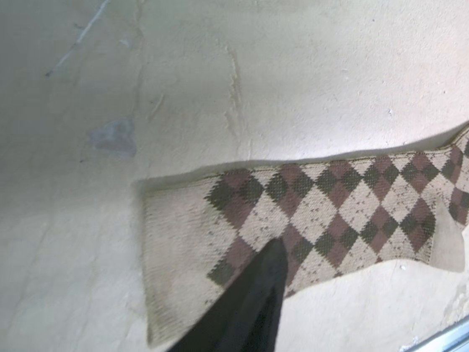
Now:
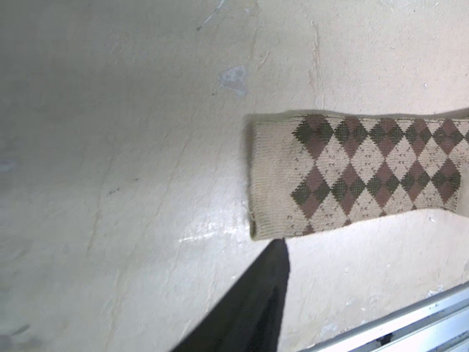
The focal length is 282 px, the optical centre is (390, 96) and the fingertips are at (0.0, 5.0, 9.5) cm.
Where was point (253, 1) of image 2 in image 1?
[134, 29]
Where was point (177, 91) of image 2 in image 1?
[23, 164]
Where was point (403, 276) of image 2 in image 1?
[368, 337]
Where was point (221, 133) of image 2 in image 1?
[100, 210]
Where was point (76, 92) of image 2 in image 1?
out of view
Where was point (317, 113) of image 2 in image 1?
[240, 168]
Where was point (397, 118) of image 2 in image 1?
[353, 158]
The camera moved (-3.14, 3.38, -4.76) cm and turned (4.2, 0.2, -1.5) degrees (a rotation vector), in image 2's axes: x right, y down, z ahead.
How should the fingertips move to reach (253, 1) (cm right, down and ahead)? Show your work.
Match in image 1: (134, 29)
Lens distortion: small
Corrected for the turn = (134, 29) rotated by (-4.2, -0.2, 1.5) degrees = (138, 44)
Disparity in x = 138 − 253 = -115 px
Pixels from centre = 138 − 390 = -252 px
Depth = (focal length × move right − pixels from centre × move ahead) / disparity = (282 × (-3.14) − (-252) × (-4.76)) / (-115) = (-885.48 − 1199.52) / (-115) = -2085 / (-115) = 18.1 cm
Right of the camera ≈ -8.7 cm
Down from the camera ≈ -5.7 cm
From the fingertips = (right, down, depth) − fingertips = (-8.7, -5.7, 18.1) − (0.0, 5.0, 9.5) = (-8.7, -10.7, 8.6) cm
Between the fingers? no
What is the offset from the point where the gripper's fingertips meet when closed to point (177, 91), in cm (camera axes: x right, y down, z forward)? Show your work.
Match in image 1: (23, 164)
Lens distortion: small
Corrected for the turn = (23, 164) rotated by (-4.2, -0.2, 1.5) degrees = (11, 177)
Disparity in x = 11 − 177 = -166 px
Pixels from centre = 11 − 390 = -379 px
Depth = (focal length × move right − pixels from centre × move ahead) / disparity = (282 × (-3.14) − (-379) × (-4.76)) / (-166) = (-885.48 − 1804.04) / (-166) = -2689.52 / (-166) = 16.2 cm
Right of the camera = (x − centre x) × depth / focal length = (177 − 390) × 16.2 / 282 = -12.2 cm
Down from the camera = (y − centre y) × depth / focal length = (91 − 96) × 16.2 / 282 = -0.3 cm
From the fingertips = (right, down, depth) − fingertips = (-12.2, -0.3, 16.2) − (0.0, 5.0, 9.5) = (-12.2, -5.3, 6.7) cm
Between the fingers? no
